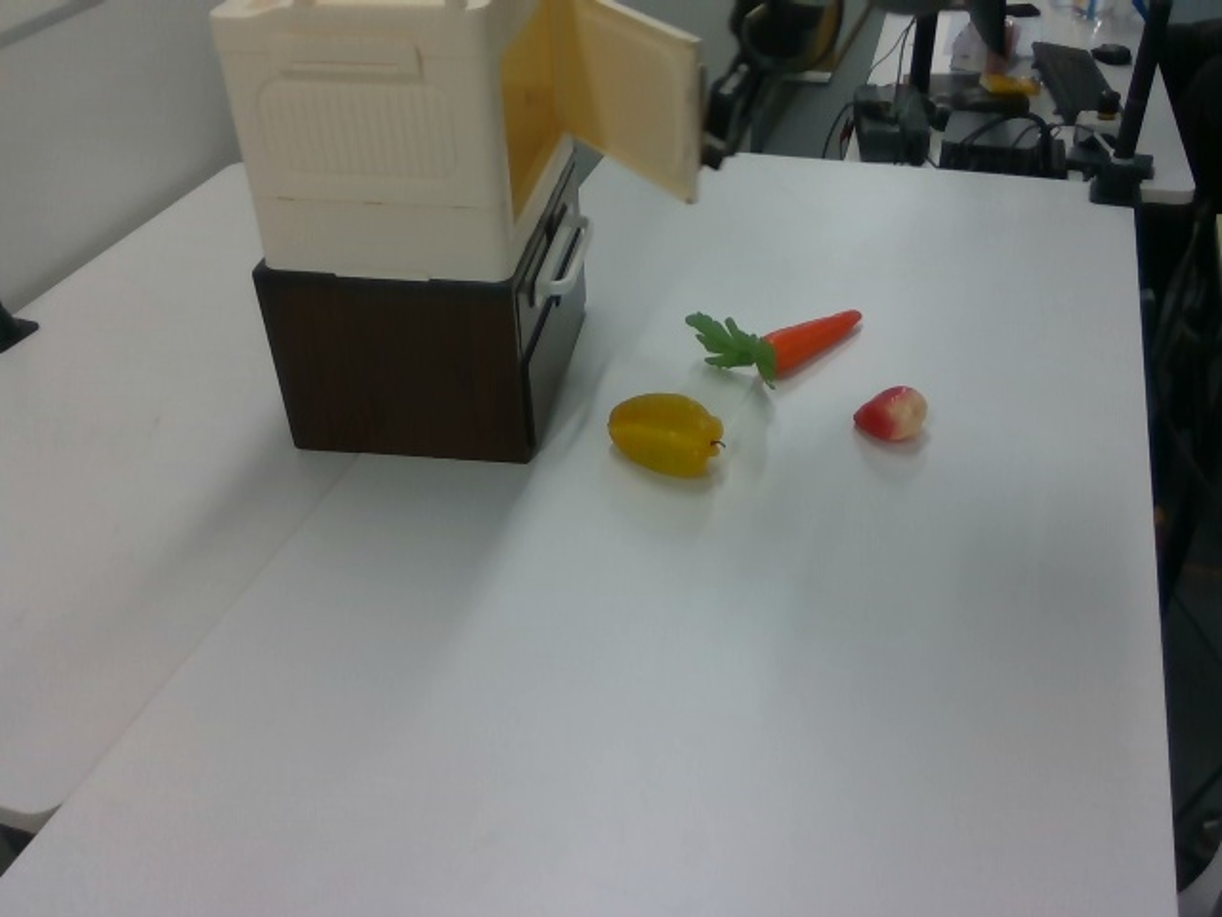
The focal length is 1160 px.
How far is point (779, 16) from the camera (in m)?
0.993
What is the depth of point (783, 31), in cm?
100.2
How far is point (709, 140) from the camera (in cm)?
109.8
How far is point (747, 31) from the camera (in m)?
1.014
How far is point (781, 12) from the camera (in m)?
0.990
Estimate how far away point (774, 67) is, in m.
1.067
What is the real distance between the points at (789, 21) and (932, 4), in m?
0.160
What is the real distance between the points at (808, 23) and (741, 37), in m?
0.058
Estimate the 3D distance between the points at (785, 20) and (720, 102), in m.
0.087
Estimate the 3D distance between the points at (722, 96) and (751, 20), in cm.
6.7
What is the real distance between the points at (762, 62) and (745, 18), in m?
0.042
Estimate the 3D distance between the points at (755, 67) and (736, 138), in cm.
11.3
